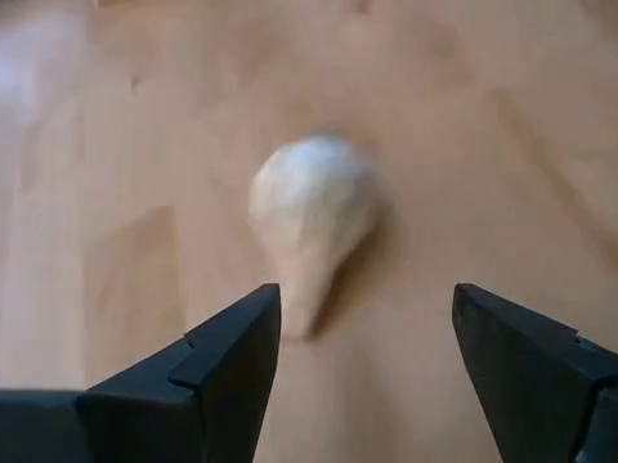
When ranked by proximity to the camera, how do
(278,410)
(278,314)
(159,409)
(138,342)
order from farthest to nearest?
(138,342) → (278,410) → (278,314) → (159,409)

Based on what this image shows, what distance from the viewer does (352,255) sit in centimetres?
15.0

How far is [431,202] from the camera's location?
147 mm

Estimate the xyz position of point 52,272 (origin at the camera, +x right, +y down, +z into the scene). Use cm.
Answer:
(-12.2, 1.9, 20.6)

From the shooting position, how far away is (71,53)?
0.952 ft

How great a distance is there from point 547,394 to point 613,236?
77 millimetres

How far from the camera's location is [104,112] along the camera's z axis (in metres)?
0.245

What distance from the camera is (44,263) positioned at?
0.210 metres

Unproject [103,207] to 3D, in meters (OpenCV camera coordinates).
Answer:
(-0.101, -0.012, 0.211)

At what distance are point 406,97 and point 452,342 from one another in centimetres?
10.1

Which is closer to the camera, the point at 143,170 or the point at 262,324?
the point at 262,324

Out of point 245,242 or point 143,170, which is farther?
point 143,170

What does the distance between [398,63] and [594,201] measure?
0.098 metres

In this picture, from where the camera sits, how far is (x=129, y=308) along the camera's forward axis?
17.8 centimetres

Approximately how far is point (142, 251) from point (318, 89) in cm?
10.8

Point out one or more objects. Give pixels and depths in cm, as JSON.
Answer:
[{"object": "whitish garlic bulb", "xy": [310, 211], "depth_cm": 12.7}]

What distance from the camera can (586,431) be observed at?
59mm

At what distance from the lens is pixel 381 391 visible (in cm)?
12.7
